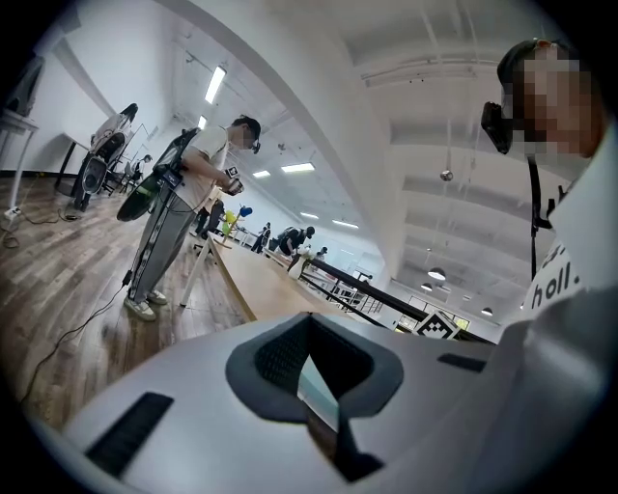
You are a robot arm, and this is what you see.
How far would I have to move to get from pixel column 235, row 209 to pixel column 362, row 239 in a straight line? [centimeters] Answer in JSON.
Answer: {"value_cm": 495.8}
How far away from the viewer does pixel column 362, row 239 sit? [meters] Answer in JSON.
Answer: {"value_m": 5.137}
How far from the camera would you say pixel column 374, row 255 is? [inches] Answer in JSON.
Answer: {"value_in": 191.7}
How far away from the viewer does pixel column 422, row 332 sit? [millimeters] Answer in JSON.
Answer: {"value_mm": 208}
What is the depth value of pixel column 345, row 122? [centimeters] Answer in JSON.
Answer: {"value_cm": 137.0}
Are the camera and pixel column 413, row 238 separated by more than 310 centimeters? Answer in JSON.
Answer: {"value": true}
